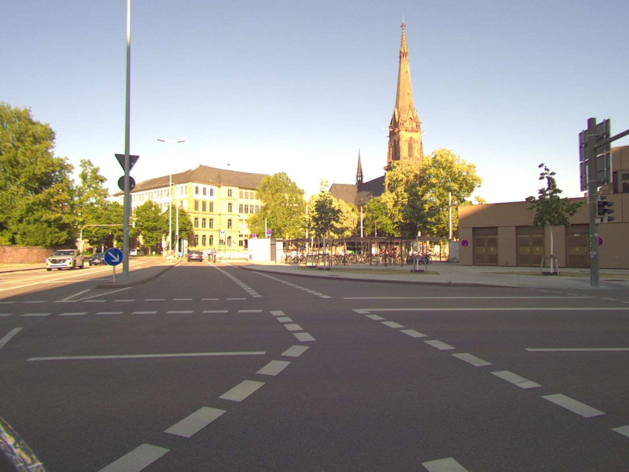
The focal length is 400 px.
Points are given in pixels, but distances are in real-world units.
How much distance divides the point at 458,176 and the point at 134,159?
218ft

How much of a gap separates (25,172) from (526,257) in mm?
65484

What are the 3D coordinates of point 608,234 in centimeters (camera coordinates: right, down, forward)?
(1857, -8, 2490)

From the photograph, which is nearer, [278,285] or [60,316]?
[60,316]

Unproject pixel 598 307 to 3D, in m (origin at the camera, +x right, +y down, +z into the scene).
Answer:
(6.51, 1.59, 9.03)

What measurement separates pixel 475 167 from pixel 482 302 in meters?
72.3

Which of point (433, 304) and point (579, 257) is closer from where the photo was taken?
point (433, 304)

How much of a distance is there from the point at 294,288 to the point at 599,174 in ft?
40.0

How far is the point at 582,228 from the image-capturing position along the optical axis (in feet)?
85.0

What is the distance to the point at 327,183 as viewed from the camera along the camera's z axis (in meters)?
27.4

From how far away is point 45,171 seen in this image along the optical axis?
192 feet

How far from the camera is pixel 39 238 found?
53.7m

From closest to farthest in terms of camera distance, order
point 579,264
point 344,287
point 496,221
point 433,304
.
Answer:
point 433,304
point 344,287
point 579,264
point 496,221

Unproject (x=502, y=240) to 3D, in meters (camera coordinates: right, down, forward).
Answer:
(13.67, 0.31, 28.65)

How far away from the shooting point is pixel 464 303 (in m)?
9.76

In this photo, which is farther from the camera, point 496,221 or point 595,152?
point 496,221

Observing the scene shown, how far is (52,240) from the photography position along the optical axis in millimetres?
54528

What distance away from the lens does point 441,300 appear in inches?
401

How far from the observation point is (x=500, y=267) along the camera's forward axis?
28.9m

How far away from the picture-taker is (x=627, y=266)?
79.4 ft

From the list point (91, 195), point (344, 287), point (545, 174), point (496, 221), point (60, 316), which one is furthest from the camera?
point (91, 195)

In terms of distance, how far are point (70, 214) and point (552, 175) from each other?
215 ft

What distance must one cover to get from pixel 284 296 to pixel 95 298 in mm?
5115
